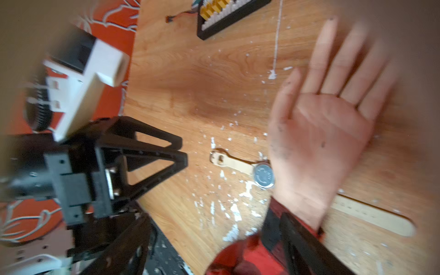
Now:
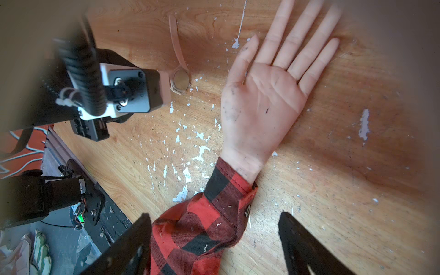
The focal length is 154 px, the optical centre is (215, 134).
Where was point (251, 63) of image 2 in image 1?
[296, 95]
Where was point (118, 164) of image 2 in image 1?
[167, 199]
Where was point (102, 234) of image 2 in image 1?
[156, 269]
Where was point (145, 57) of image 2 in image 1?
[184, 99]
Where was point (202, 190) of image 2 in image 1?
[255, 230]
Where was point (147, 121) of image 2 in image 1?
[191, 157]
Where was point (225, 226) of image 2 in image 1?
out of view
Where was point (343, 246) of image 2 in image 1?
out of view
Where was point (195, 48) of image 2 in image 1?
[230, 85]
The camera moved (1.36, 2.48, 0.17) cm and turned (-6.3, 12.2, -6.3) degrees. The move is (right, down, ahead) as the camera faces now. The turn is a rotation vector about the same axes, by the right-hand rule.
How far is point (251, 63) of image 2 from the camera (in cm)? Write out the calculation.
Match in image 1: (296, 95)
Lens distortion: small, but non-square pixels can throw off triangulation
Estimated depth ~ 17.6 cm
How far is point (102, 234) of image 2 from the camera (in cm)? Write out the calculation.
Match in image 1: (156, 269)
Lens distortion: small, but non-square pixels can throw off triangulation
Estimated depth ~ 34.7 cm
